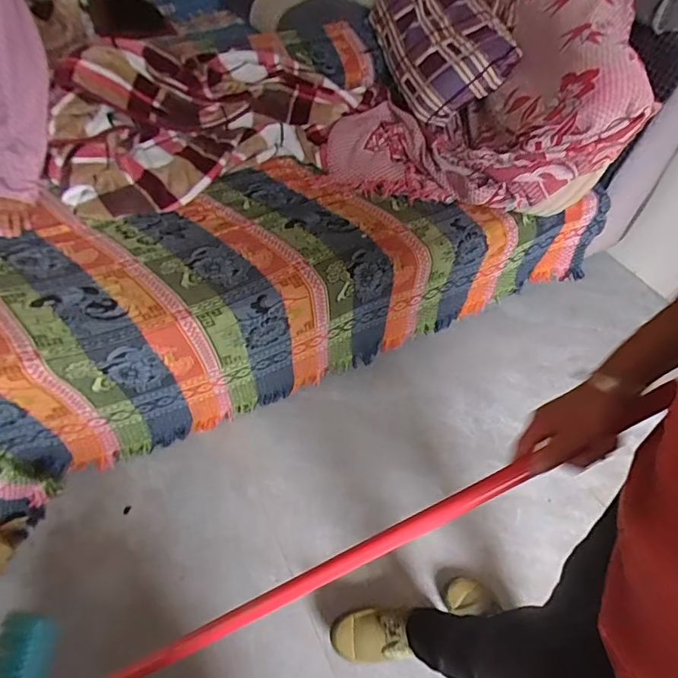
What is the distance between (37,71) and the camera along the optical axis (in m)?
1.03

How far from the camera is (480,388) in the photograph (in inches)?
57.47

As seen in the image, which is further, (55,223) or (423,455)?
(423,455)

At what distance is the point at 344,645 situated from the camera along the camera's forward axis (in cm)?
91.3

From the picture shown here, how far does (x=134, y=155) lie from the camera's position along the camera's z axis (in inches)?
46.62

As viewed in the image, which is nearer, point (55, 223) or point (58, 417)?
point (58, 417)

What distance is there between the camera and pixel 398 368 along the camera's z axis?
1.40 m

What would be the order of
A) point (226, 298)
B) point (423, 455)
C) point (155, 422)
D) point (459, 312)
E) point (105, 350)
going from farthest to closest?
point (459, 312)
point (423, 455)
point (155, 422)
point (226, 298)
point (105, 350)

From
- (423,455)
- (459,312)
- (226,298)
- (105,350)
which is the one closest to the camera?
(105,350)

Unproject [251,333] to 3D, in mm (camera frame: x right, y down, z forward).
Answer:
(-189, -12, 1046)

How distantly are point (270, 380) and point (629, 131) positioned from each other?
38.86 inches

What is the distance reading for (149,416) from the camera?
1091 millimetres

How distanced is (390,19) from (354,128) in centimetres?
53.6

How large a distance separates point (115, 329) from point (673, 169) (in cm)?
166.6

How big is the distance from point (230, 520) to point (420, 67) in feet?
4.40

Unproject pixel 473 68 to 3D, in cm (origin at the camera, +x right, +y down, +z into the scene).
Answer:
(37.0, -74.5, 132.8)

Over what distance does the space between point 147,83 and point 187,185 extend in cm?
24.3

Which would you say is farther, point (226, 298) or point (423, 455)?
point (423, 455)

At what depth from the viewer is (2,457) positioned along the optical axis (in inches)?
37.71

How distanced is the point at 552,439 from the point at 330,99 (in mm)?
1227

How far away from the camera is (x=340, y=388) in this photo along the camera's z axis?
52.21 inches

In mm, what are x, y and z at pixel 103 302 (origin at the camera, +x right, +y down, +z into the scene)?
(-466, -72, 955)

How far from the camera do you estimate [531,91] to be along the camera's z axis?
1226 mm
